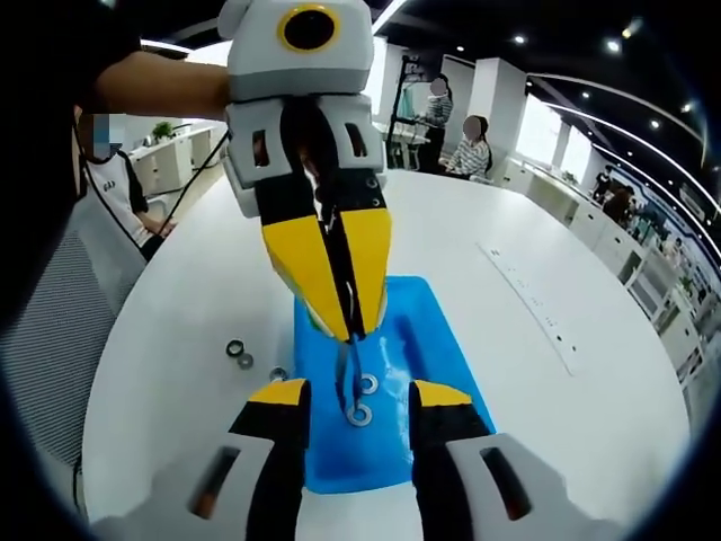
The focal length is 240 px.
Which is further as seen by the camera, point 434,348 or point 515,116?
point 515,116

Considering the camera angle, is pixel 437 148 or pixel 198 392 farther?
pixel 437 148

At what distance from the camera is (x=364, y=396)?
0.179 meters

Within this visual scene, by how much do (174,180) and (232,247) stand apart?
336.5cm

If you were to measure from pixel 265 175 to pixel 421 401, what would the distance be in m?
0.113

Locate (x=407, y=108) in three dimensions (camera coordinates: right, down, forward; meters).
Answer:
(0.353, -1.295, 1.496)

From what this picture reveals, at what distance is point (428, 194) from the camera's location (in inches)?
22.94

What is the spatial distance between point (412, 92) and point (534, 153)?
3925mm

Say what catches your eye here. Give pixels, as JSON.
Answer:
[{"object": "tweezers", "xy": [357, 367]}]

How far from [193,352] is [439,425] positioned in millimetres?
225

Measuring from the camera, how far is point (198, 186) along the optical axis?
253.4 cm

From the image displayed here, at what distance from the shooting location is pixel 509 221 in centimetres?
54.3

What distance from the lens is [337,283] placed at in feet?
0.278

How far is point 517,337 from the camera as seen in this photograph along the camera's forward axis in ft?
0.800

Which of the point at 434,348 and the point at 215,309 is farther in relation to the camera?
the point at 215,309

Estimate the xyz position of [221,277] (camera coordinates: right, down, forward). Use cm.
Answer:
(-17.9, 0.3, 26.7)

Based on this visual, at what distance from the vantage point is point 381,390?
0.184 m

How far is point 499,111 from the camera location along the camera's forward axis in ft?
9.066
